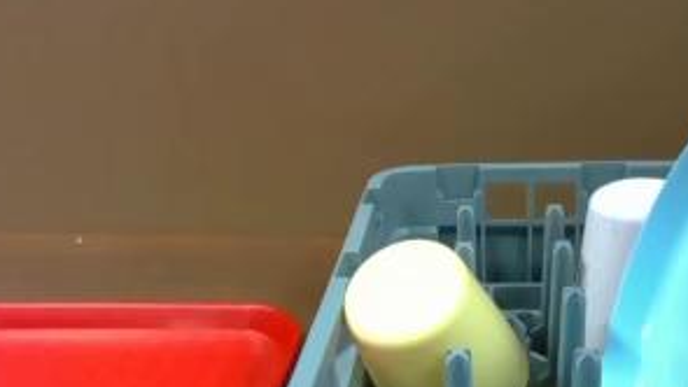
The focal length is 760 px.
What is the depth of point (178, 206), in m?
0.658
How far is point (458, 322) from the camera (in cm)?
31.4
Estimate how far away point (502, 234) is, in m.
0.508
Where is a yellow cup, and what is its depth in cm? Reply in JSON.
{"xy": [420, 308], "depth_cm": 31.2}
